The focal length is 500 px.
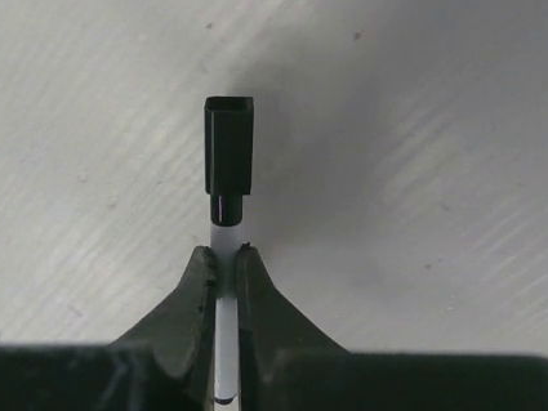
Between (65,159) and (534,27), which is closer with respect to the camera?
(534,27)

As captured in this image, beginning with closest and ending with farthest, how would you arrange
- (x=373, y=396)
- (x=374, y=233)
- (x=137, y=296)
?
(x=373, y=396) → (x=374, y=233) → (x=137, y=296)

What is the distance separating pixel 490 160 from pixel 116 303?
0.128m

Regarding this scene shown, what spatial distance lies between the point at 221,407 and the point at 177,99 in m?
0.116

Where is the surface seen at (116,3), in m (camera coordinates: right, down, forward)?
(-0.042, -0.054, 0.131)

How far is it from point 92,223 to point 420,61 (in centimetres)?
11.1

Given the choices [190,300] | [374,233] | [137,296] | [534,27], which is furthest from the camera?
[137,296]

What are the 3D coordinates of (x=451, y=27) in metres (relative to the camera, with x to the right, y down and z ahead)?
(0.043, -0.043, 0.123)

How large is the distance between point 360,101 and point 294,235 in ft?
0.146

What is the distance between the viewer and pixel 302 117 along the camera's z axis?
138mm

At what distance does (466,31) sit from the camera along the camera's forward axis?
123 millimetres

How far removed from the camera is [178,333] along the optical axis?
0.083 m

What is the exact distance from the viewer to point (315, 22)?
12.7cm

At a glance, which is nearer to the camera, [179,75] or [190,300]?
[190,300]

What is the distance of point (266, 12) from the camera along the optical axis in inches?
5.01

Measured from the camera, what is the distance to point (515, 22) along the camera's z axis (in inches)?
4.77

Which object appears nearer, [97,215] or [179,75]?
[179,75]

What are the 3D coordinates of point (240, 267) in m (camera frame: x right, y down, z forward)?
(-0.008, 0.015, 0.124)

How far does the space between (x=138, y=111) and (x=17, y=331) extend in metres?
0.108

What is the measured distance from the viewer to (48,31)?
0.136m

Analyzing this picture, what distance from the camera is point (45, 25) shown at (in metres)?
0.136

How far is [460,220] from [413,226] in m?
0.013

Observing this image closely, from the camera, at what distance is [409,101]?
13.2 centimetres
